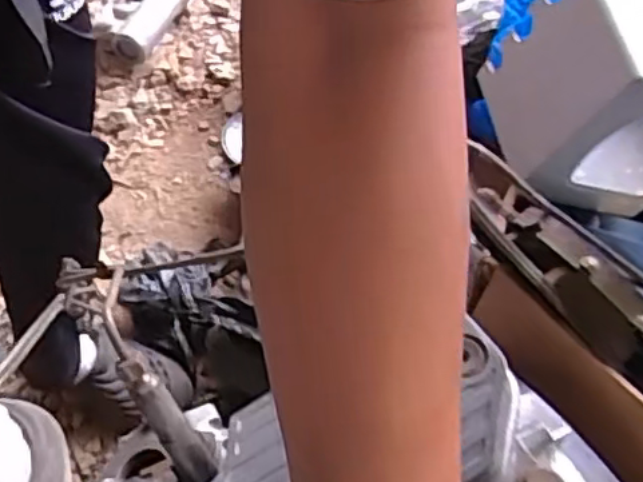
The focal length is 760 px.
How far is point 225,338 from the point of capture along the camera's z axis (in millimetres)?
1040

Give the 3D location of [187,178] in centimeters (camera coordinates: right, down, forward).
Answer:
(-25.0, -11.6, 138.2)

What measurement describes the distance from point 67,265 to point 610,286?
49.1 cm

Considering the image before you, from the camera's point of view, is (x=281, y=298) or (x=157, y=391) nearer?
(x=281, y=298)

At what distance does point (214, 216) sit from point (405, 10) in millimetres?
1100

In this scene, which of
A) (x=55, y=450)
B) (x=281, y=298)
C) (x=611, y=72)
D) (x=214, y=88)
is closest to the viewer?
(x=281, y=298)

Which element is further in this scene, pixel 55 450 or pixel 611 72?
pixel 611 72

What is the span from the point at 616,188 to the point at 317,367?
0.698 metres

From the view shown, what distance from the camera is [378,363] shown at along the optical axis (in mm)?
256

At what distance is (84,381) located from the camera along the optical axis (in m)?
1.065

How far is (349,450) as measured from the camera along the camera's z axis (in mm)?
268

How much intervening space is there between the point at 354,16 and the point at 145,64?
4.309 feet

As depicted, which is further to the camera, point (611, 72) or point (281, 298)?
point (611, 72)

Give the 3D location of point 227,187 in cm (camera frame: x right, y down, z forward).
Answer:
(-16.8, -9.5, 132.3)

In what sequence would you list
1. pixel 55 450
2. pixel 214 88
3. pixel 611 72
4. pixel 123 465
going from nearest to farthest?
pixel 55 450, pixel 123 465, pixel 611 72, pixel 214 88

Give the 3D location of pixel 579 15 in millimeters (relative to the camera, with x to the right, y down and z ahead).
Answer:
(254, -227, 780)

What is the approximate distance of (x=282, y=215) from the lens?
0.272 metres

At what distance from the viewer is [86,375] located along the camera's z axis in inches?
42.08

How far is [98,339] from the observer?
1104 mm

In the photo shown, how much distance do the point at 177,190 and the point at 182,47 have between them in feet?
1.146

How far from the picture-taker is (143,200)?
1331 mm

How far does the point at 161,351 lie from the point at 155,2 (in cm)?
76.3

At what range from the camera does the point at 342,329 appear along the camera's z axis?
0.261 m
